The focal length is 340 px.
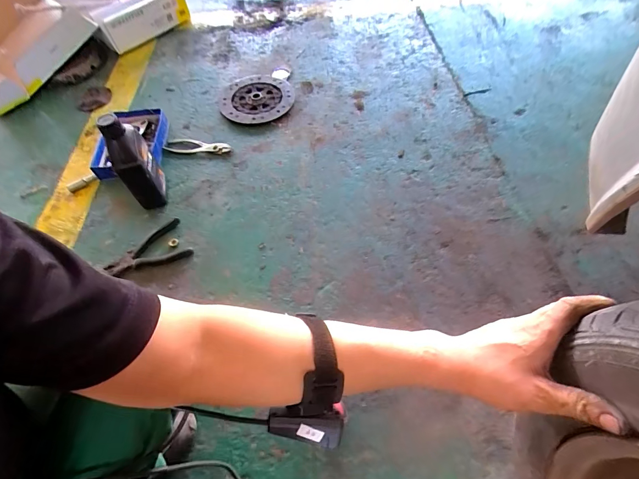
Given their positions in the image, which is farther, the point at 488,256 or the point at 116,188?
the point at 116,188

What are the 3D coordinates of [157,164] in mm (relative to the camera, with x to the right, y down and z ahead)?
(-409, -189, 852)

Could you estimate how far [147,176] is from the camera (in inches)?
29.22

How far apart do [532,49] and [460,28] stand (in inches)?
10.76

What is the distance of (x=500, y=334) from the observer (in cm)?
31.9

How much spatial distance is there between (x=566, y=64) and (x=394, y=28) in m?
0.603

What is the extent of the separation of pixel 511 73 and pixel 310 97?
2.090ft

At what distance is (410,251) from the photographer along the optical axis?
75.0 centimetres

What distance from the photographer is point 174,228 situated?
78.9 centimetres

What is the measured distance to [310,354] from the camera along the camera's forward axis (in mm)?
291

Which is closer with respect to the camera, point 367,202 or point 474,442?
point 474,442

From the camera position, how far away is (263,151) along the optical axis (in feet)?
3.002

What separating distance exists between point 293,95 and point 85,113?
2.082ft

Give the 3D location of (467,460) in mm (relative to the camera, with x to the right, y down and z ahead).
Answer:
(238, 355, 543)

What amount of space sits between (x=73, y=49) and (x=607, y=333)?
153.7 centimetres

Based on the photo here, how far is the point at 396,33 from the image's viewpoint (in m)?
1.284

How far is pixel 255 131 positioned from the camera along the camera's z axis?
941mm

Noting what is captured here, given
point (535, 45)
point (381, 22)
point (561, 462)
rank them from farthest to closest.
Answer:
point (381, 22), point (535, 45), point (561, 462)

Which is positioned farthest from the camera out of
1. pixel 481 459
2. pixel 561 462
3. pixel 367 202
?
pixel 367 202

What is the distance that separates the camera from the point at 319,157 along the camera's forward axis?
907 millimetres

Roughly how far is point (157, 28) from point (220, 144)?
0.642 meters

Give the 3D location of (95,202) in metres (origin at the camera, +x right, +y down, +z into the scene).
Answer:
(-0.575, -0.095, 0.870)

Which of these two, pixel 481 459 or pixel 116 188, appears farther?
pixel 116 188
